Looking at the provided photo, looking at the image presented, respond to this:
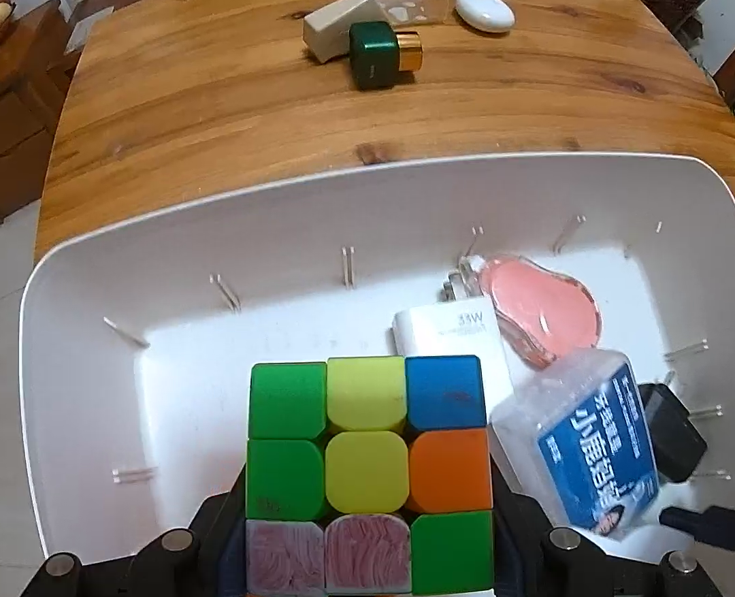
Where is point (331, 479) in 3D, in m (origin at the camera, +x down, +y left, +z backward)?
(0.037, 0.007, -0.081)

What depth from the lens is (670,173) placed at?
0.154m

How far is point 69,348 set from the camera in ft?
0.446

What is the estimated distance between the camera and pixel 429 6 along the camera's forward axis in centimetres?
29.2

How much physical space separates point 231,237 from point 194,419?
9.3 centimetres

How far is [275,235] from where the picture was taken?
155mm

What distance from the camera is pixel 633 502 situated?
143 millimetres

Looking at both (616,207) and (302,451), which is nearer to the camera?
(302,451)

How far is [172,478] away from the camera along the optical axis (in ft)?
0.569

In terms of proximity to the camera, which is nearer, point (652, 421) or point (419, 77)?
point (652, 421)

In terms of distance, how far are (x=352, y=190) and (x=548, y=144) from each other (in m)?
0.177

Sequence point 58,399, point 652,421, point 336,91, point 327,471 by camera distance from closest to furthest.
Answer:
1. point 327,471
2. point 58,399
3. point 652,421
4. point 336,91

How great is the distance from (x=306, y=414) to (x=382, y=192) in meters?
0.087

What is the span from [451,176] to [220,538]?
0.131 metres

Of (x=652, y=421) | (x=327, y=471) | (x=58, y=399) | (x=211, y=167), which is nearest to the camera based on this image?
(x=327, y=471)

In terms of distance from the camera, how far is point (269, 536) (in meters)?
0.076

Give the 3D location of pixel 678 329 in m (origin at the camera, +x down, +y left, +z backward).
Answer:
(0.012, -0.178, -0.191)

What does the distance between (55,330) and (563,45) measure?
40.7 centimetres

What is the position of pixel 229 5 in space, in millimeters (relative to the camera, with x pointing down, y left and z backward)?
(-271, 122, -297)

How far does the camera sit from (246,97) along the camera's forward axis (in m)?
0.253

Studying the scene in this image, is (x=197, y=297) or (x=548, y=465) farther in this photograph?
(x=197, y=297)

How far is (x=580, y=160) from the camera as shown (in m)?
0.143

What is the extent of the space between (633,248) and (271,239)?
0.677 ft
